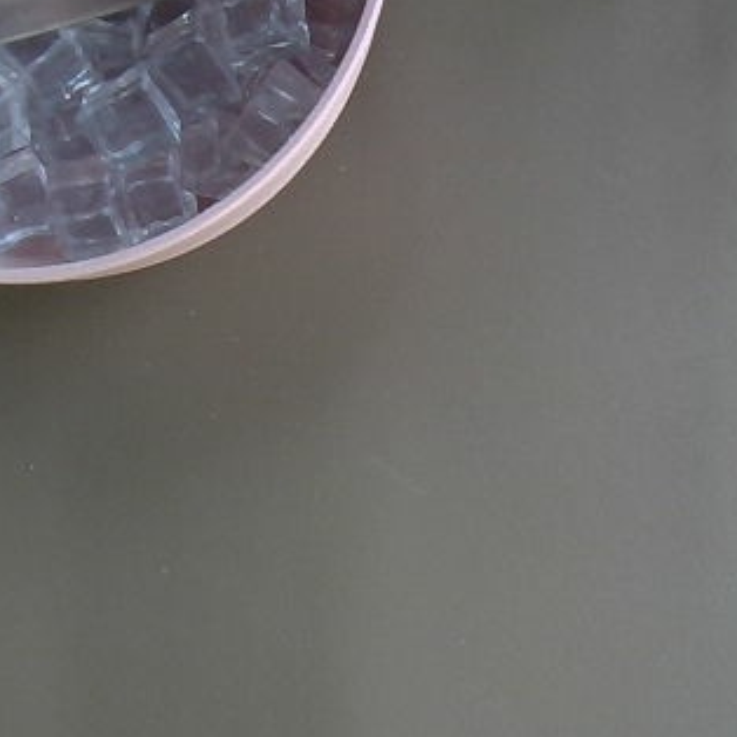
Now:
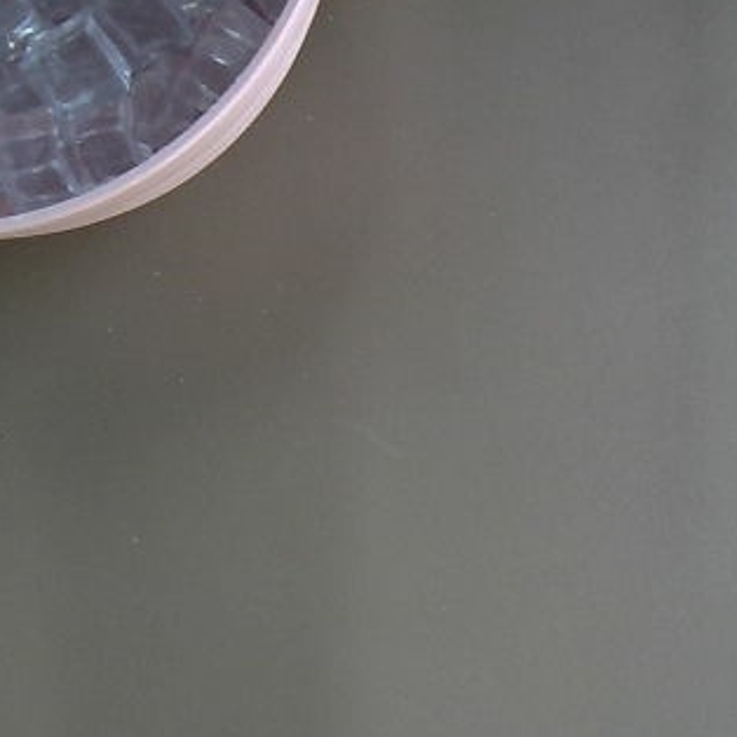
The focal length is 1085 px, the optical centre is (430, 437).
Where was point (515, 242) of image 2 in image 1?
[538, 293]
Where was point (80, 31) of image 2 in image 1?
[136, 86]
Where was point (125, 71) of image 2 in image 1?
[175, 124]
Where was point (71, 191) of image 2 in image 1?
[118, 235]
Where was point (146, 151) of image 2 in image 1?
[192, 202]
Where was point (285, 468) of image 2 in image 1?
[311, 504]
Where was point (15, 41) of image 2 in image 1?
[70, 92]
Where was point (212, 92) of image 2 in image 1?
[259, 148]
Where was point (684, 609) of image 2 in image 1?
[694, 649]
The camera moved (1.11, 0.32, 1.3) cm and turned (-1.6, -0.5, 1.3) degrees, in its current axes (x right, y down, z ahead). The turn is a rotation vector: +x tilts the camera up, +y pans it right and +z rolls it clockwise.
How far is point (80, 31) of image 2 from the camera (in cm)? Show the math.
In image 1: (136, 86)
Lens distortion: small
With the camera's turn undone = (136, 86) rotated by (1.6, 0.5, -1.3) degrees = (135, 60)
Shift in x = 135 − 80 = 55 px
Pixels from centre = 135 − 430 = -295 px
Depth = (focal length × move right − pixels from centre × move ahead) ÷ shift = (1085 × 1.11 − (-295) × 1.3) ÷ 55 = (1204.35 − (-383.5)) ÷ 55 = 1587.85 ÷ 55 = 28.9 cm
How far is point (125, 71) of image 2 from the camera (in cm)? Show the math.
In image 1: (175, 124)
Lens distortion: small
With the camera's turn undone = (175, 124) rotated by (1.6, 0.5, -1.3) degrees = (175, 97)
Shift in x = 175 − 125 = 50 px
Pixels from centre = 175 − 430 = -255 px
Depth = (focal length × move right − pixels from centre × move ahead) ÷ shift = (1085 × 1.11 − (-255) × 1.3) ÷ 50 = (1204.35 − (-331.5)) ÷ 50 = 1535.85 ÷ 50 = 30.7 cm
